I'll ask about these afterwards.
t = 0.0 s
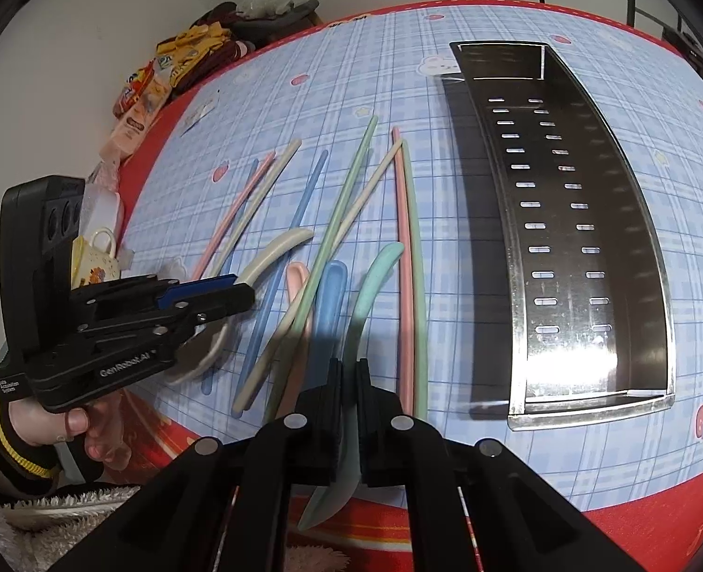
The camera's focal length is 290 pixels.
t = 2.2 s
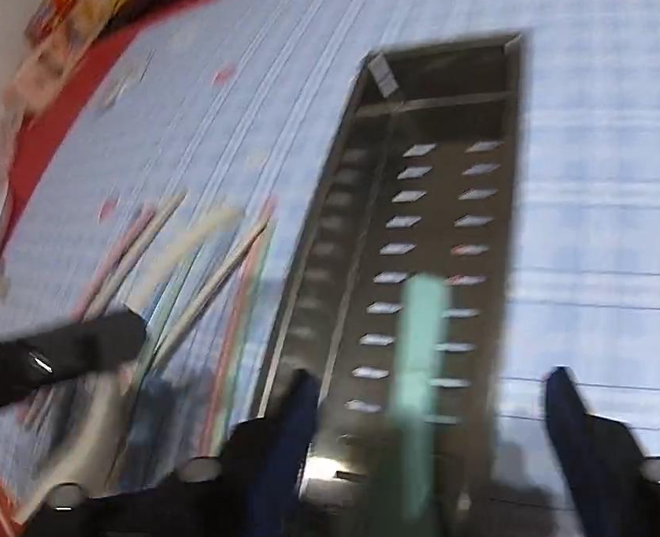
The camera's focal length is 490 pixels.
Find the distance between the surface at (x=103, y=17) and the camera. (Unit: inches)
Roughly 31.2 inches
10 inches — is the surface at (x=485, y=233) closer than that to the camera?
Yep
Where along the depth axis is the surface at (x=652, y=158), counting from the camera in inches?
Roughly 7.6 inches
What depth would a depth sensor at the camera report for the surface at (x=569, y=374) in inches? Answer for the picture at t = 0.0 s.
Roughly 4.7 inches
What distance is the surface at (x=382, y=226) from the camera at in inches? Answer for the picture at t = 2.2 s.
Roughly 9.9 inches
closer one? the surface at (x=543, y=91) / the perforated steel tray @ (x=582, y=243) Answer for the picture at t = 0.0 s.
The perforated steel tray @ (x=582, y=243)
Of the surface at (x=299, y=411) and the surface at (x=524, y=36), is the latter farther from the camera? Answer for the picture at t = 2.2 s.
Yep
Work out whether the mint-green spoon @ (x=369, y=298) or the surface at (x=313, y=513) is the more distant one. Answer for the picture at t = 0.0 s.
The mint-green spoon @ (x=369, y=298)
